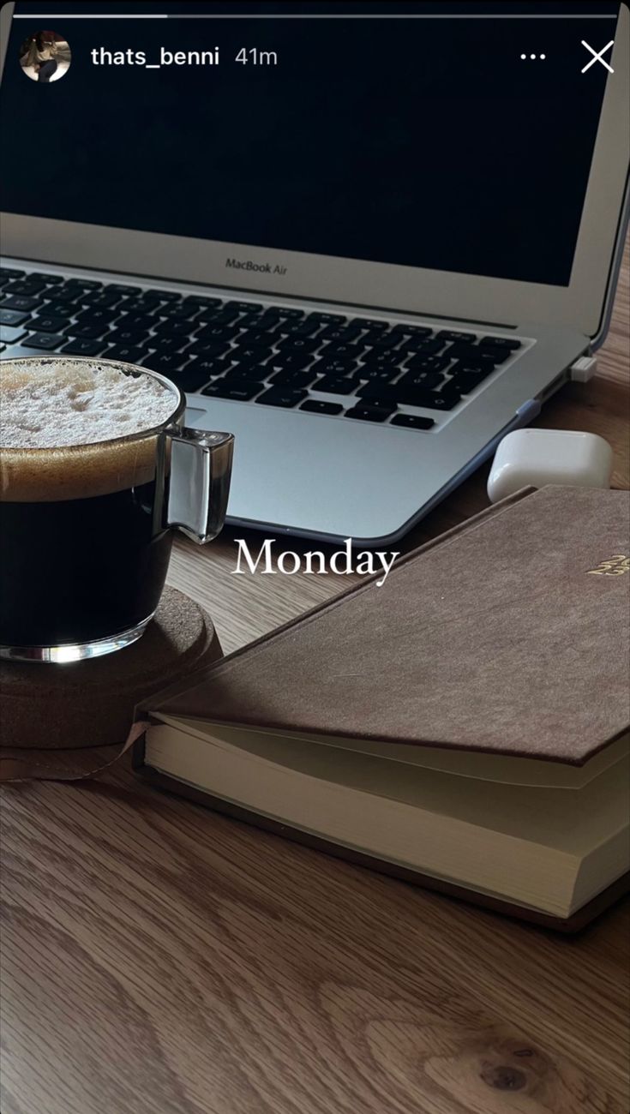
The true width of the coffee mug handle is 17 mm.
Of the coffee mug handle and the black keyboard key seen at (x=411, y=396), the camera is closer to the coffee mug handle.
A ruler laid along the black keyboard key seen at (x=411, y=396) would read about 40 mm.
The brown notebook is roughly 130 mm across.
